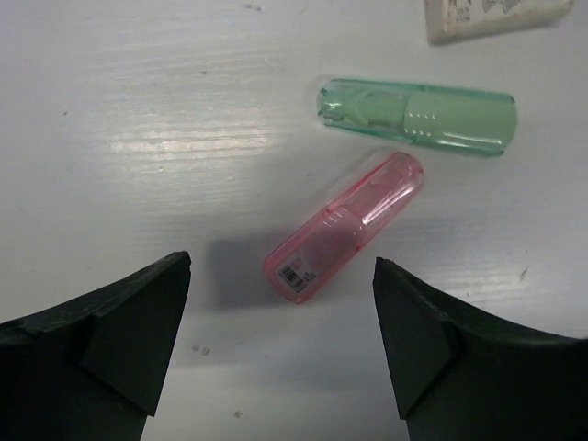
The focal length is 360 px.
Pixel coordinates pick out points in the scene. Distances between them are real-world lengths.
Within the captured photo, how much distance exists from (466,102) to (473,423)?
126 millimetres

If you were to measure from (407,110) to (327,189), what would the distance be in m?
0.05

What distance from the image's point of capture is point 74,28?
0.498 feet

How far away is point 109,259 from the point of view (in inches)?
6.65

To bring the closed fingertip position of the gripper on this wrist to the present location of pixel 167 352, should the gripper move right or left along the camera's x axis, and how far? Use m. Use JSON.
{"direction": "left", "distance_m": 0.038}

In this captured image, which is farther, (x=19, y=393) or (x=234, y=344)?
(x=234, y=344)

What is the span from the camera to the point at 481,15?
0.465 ft

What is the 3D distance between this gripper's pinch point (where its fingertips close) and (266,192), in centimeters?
3.6

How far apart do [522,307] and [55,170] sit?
9.15 inches

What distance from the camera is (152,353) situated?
113 millimetres

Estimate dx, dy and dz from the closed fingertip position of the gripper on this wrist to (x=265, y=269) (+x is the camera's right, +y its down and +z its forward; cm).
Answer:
(-0.7, 0.4, 1.4)

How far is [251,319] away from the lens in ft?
0.58

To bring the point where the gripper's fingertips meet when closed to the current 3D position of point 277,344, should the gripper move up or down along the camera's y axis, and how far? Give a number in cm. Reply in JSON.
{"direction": "down", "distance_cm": 4.3}

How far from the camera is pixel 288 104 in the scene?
160 mm

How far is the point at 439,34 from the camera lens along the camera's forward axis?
5.80 inches

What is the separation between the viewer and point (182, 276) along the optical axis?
141mm

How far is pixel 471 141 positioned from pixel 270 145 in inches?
3.43

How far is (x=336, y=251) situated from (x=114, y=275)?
105 mm

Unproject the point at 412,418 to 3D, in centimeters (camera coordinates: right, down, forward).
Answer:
(3.3, 5.4, 9.9)

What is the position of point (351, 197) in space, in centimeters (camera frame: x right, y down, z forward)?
(2.6, -1.2, 16.1)

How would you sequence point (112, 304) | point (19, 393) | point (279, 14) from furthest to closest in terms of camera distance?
1. point (279, 14)
2. point (112, 304)
3. point (19, 393)

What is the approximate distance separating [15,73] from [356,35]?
148 mm

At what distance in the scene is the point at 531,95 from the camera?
0.16 meters

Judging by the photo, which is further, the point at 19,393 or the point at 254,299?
the point at 254,299

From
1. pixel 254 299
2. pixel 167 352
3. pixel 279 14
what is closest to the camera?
pixel 167 352

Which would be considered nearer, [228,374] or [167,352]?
[167,352]

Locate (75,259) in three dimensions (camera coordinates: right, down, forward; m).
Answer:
(-0.103, 0.017, 0.168)
